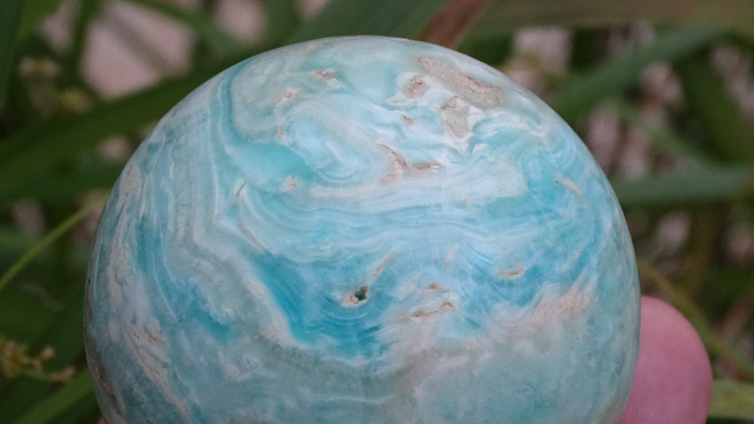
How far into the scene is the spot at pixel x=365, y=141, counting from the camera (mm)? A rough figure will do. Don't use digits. one hundred fifty-seven millimetres
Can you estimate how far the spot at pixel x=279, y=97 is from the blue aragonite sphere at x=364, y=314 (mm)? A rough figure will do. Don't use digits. twenty-nine millimetres
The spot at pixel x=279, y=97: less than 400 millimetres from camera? yes
